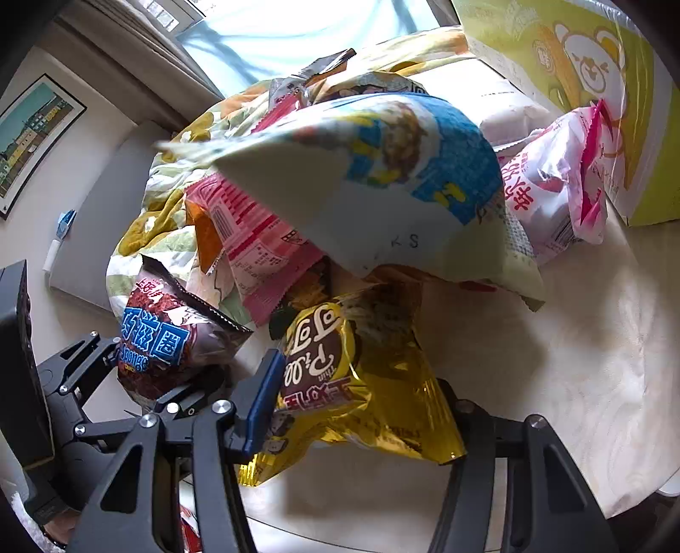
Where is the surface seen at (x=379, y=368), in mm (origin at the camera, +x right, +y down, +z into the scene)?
(12, 24, 78)

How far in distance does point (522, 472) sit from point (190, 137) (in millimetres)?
1313

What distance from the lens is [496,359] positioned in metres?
0.108

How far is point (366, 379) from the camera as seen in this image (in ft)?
0.241

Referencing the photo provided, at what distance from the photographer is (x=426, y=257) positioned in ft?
0.219

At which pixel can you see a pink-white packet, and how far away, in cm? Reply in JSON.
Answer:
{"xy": [548, 200], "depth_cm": 8.4}

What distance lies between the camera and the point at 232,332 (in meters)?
0.137

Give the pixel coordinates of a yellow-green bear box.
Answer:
(595, 84)

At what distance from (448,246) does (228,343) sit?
0.123 metres

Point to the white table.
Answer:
[573, 361]

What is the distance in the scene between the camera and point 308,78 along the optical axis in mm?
174

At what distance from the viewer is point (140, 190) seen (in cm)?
88.4

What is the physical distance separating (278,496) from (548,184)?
23.2 cm

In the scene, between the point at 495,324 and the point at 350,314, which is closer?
the point at 350,314

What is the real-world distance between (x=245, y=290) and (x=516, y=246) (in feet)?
0.474

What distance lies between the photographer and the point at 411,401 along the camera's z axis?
0.075 meters

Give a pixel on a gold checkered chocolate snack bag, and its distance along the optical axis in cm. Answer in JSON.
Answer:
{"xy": [361, 382], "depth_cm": 7.2}

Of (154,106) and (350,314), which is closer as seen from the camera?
(350,314)

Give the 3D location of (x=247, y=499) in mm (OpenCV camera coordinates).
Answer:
(-66, 150, 132)

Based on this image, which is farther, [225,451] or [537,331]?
[537,331]

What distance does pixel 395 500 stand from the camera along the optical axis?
0.330 ft
